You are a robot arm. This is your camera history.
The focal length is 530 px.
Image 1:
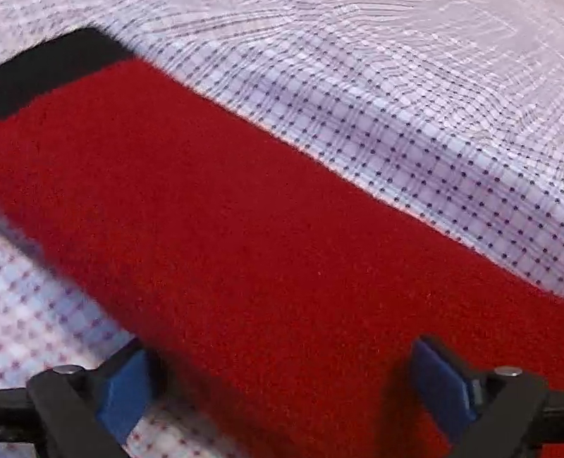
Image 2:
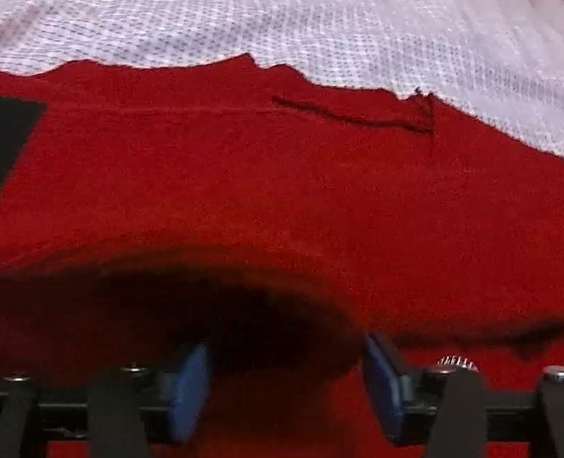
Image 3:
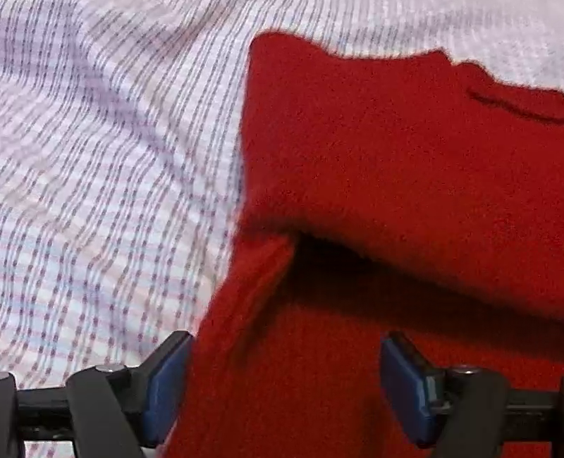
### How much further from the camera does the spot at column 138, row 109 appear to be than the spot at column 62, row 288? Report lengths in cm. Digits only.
7.0

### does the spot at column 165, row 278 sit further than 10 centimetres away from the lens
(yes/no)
Yes

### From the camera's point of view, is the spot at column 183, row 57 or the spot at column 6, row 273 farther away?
spot at column 183, row 57

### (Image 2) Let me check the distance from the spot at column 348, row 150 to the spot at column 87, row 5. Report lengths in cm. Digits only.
23.1

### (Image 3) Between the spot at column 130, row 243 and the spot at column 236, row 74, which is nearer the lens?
spot at column 130, row 243

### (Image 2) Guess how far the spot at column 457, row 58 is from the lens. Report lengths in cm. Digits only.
45.4

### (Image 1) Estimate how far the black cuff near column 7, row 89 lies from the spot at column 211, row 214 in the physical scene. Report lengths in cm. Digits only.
12.3

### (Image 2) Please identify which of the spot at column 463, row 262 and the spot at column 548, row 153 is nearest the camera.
spot at column 463, row 262

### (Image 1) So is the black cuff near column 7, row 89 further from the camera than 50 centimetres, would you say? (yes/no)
No

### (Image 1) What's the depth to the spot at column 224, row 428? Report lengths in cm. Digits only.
13.9

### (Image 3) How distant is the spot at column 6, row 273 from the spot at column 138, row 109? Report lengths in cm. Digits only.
10.9

